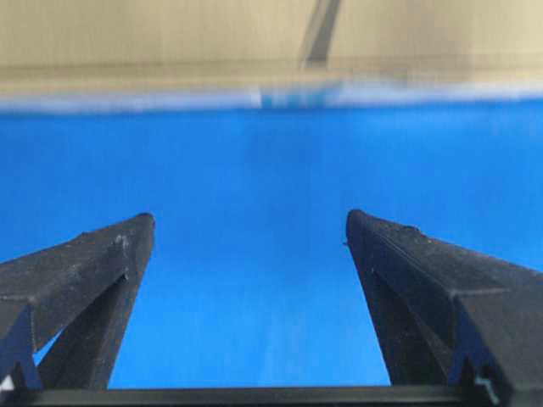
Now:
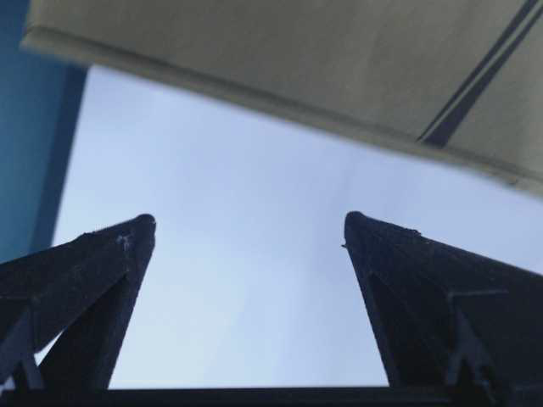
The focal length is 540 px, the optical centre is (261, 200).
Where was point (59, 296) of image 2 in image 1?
on the gripper
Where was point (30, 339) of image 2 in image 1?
on the gripper
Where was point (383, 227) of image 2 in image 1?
on the gripper
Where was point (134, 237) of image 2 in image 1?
on the gripper
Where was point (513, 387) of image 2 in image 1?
on the gripper
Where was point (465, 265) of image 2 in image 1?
on the gripper
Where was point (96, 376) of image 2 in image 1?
on the gripper
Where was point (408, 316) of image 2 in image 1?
on the gripper
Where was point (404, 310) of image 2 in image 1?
on the gripper
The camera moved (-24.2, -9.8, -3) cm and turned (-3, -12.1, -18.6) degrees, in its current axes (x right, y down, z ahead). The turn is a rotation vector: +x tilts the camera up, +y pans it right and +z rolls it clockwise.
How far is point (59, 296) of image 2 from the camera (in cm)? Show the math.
In image 1: it moves with the camera, so can't triangulate
Depth by eye ≈ 11.2 cm
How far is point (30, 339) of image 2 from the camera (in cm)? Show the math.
In image 1: it moves with the camera, so can't triangulate
Depth by eye ≈ 10.0 cm
